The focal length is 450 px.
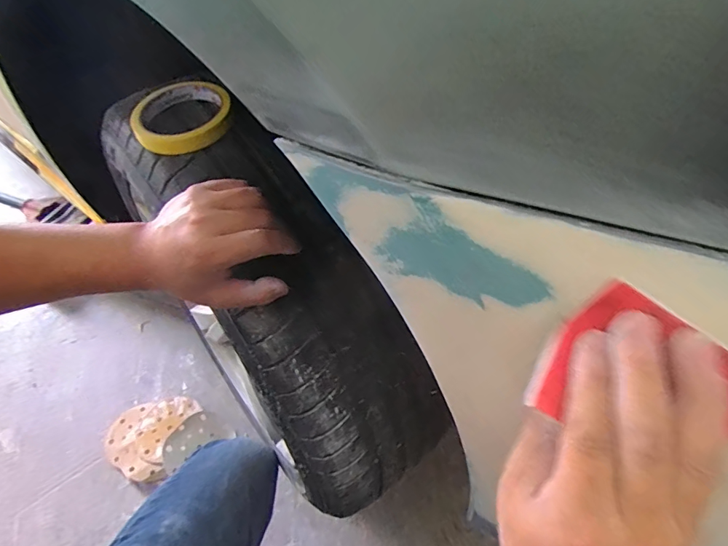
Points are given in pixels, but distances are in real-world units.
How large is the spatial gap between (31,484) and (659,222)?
1.214 metres

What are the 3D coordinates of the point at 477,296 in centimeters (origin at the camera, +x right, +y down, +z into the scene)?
(5.6, 1.2, 21.7)

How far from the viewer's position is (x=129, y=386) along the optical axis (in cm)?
109.0

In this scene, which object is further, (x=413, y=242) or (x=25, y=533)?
(x=25, y=533)

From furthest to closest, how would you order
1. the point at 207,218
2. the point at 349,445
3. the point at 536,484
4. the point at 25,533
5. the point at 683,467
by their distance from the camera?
the point at 25,533 > the point at 349,445 > the point at 207,218 > the point at 536,484 > the point at 683,467

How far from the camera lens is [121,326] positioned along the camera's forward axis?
48.45 inches

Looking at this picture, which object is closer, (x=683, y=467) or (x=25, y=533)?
(x=683, y=467)

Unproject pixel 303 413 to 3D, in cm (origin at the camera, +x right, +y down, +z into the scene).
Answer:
(-5.6, 12.9, 40.9)

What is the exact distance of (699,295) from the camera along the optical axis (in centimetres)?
18.6

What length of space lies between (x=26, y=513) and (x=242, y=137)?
95.9 centimetres

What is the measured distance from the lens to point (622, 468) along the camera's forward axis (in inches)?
7.01

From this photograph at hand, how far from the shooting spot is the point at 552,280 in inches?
7.95

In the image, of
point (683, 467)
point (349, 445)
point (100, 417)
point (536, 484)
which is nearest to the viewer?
point (683, 467)

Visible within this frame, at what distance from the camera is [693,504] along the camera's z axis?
0.590 ft

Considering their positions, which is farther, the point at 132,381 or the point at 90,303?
the point at 90,303

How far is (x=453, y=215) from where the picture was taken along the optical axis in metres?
0.199

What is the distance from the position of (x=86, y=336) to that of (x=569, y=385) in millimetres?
1319

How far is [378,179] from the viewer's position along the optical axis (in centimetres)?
20.9

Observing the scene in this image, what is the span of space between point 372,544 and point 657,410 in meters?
0.789

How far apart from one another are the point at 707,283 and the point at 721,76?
0.263 ft

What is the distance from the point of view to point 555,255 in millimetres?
196

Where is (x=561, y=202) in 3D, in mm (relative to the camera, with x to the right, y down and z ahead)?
(83, -29, 187)
